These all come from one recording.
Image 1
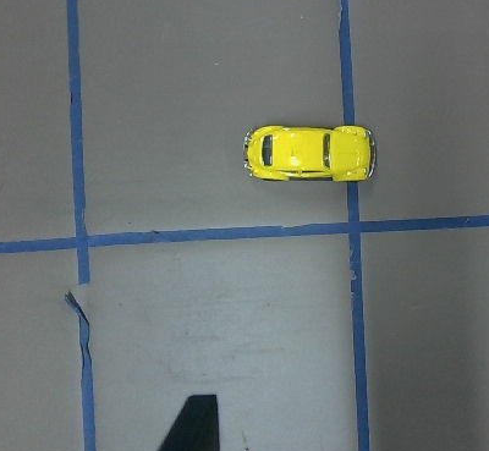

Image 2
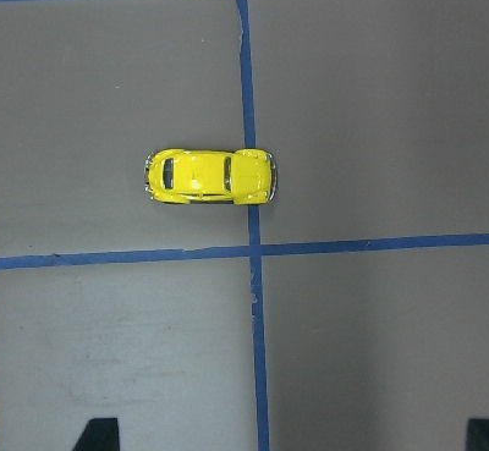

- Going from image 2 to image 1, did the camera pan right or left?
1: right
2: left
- 2
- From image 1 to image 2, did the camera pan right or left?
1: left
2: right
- 2
